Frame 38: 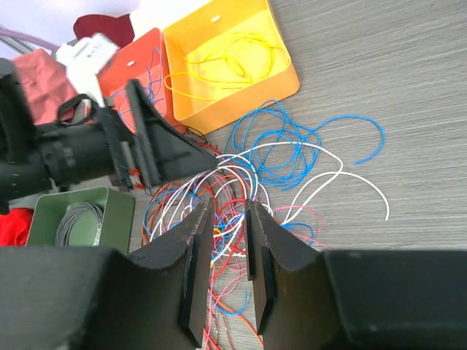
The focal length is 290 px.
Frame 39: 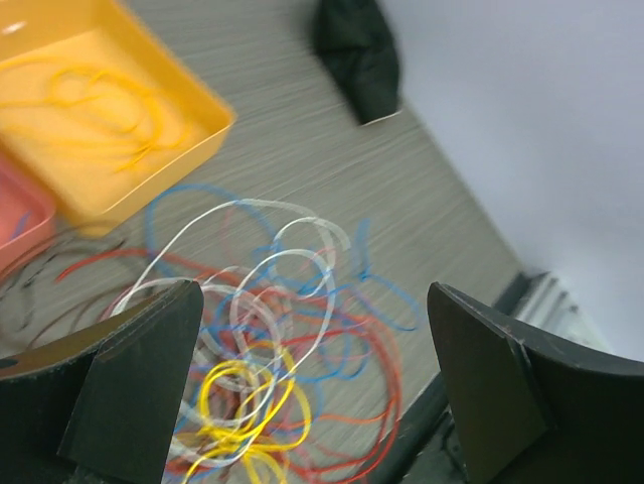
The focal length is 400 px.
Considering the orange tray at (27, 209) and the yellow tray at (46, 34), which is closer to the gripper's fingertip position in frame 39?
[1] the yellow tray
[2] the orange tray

2

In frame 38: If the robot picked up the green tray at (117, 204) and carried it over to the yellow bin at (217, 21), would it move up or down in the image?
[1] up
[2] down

1

